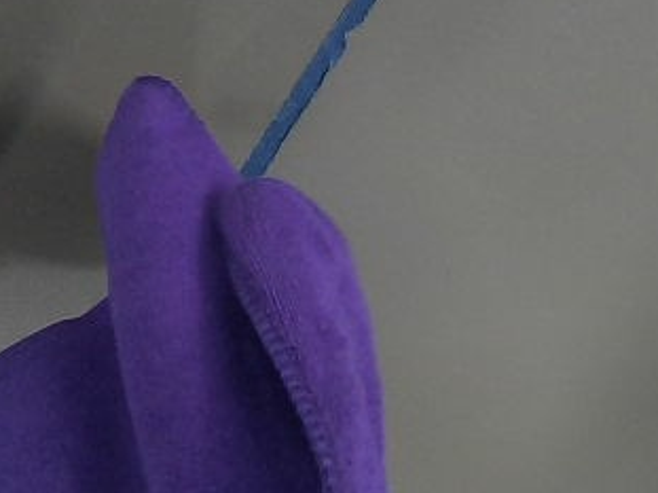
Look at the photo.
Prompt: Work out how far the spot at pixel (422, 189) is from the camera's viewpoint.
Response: Approximately 0.422 m.

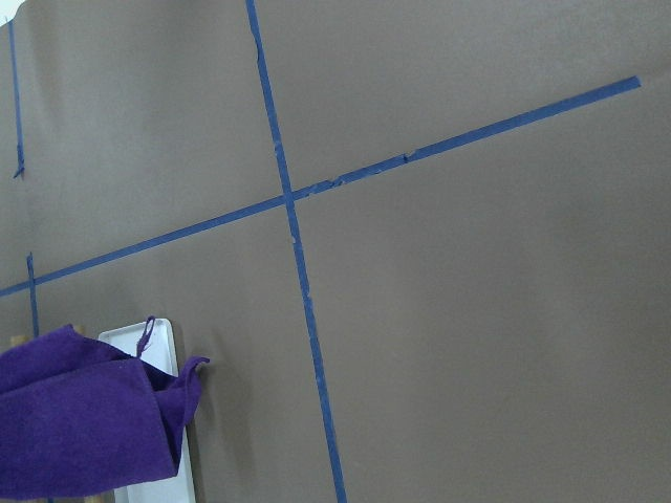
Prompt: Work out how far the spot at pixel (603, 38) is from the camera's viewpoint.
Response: Approximately 0.396 m.

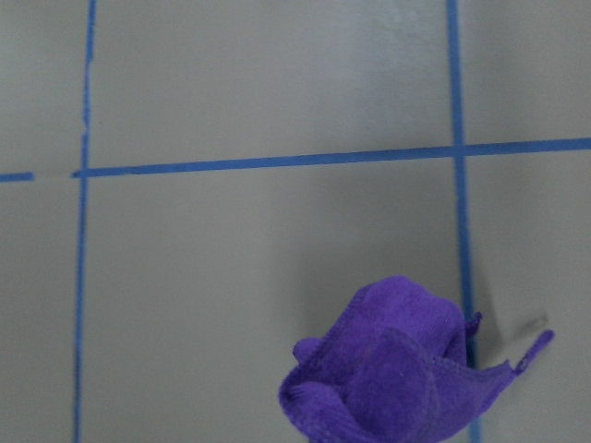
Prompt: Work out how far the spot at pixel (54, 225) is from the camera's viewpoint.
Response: Approximately 0.489 m.

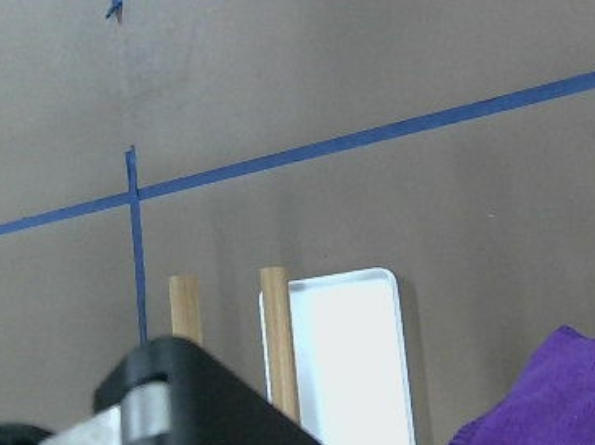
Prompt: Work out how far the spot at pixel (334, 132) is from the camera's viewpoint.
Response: Approximately 0.531 m.

